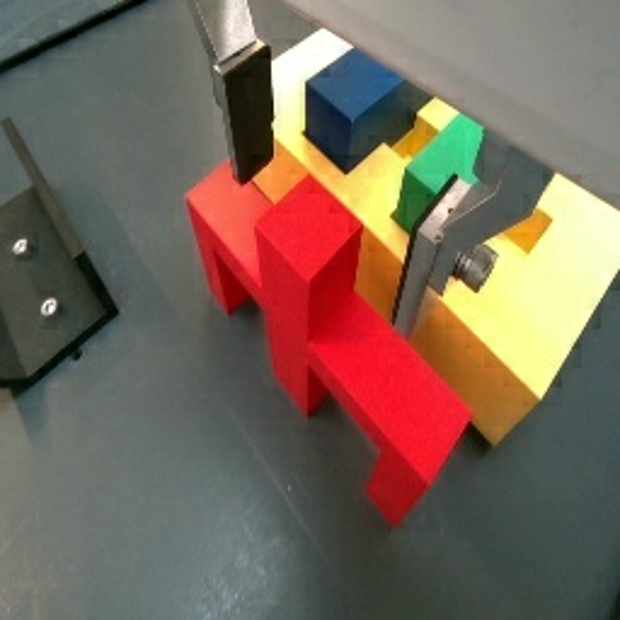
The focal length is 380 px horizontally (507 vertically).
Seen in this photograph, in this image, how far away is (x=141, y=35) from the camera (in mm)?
387

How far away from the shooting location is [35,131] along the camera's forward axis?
326 millimetres

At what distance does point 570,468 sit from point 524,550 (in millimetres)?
47

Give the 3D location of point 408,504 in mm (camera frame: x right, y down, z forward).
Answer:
(45, 63, 163)

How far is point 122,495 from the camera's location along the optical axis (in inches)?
7.94

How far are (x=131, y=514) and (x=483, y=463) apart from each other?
191mm

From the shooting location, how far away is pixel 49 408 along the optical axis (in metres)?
0.222

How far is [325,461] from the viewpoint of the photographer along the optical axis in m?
0.209

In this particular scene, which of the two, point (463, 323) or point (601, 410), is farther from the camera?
point (601, 410)

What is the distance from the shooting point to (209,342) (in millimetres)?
240

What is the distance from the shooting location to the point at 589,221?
0.206 meters

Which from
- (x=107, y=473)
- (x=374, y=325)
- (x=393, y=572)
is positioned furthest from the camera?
(x=107, y=473)

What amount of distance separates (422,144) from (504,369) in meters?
0.134

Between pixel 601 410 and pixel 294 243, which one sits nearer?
pixel 294 243

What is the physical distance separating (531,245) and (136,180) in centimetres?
28.5

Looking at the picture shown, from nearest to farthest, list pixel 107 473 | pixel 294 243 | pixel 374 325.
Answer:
1. pixel 294 243
2. pixel 374 325
3. pixel 107 473

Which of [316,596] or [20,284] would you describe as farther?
[20,284]

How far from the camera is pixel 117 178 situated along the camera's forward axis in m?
0.302

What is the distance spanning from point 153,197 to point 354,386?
0.214 m

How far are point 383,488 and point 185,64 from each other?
34.4cm

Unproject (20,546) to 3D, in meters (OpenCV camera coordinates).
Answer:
(-0.145, 0.091, 0.192)

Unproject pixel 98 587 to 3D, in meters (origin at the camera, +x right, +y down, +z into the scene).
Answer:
(-0.101, 0.103, 0.184)

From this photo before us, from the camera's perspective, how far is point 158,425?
218mm
